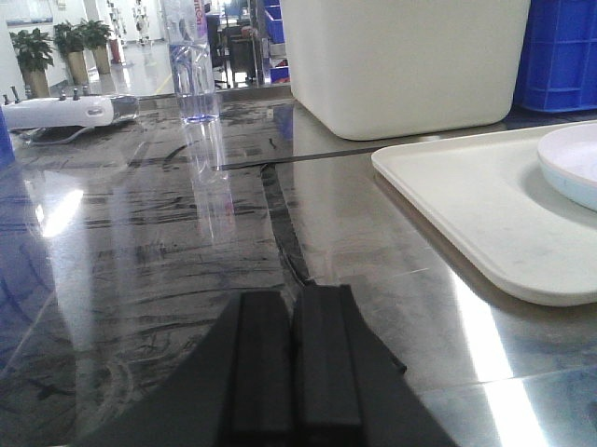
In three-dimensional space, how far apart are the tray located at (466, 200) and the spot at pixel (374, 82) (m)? 0.191
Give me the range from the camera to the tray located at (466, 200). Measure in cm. 35.8
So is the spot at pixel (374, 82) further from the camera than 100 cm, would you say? no
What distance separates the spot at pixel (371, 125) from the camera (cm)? 51.3
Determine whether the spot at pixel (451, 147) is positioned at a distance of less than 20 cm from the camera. no
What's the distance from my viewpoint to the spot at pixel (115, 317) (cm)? 25.9
